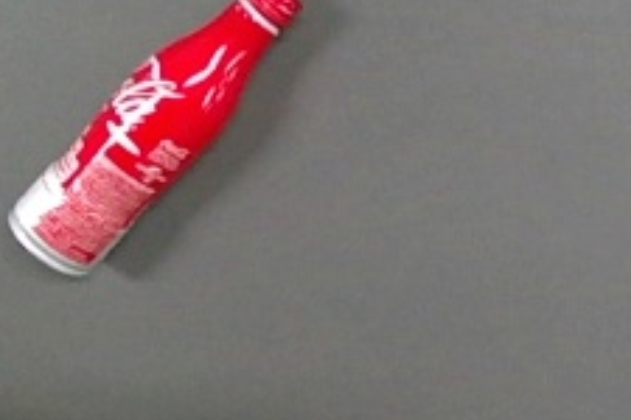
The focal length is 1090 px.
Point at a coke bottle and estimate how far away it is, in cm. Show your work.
Position in the image: (169, 110)
Edges: (122, 84), (197, 156)
Apparent span = sqrt((197 - 122)**2 + (156 - 84)**2) = 104 px
Actual span ~ 5.1 cm
Distance = focal length * actual span / apparent span = 1090 * 5.1 / 104 = 53.5 cm
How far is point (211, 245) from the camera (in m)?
0.597
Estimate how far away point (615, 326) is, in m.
0.595
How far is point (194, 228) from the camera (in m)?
0.596
